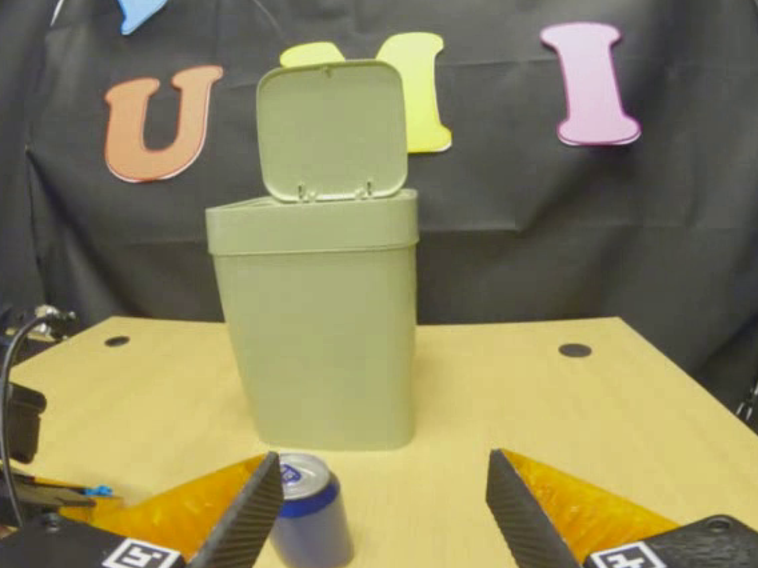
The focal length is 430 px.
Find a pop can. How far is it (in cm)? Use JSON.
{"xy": [311, 512], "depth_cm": 22.8}
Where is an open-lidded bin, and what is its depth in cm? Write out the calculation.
Pixel: (320, 314)
Opposite edges: (211, 256), (415, 256)
Size in the image = 415 - 211 = 204 px
Physical size ≈ 19.2 cm
Distance = focal length · physical size / size in the image = 430 · 19.2 / 204 = 40.5 cm
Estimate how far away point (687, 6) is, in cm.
55.3
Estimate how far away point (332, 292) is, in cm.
38.3
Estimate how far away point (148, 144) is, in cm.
82.8
